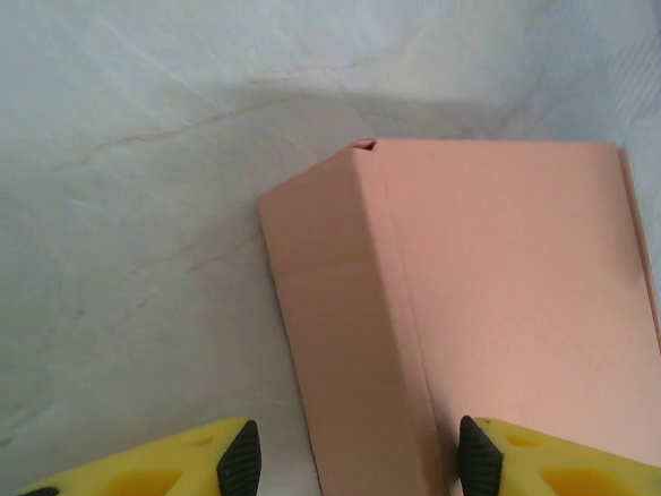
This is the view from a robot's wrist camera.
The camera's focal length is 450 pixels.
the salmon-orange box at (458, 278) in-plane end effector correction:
2.3 cm right, 2.6 cm up.
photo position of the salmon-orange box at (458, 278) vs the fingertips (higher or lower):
Higher.
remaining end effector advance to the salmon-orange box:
2.4 cm.
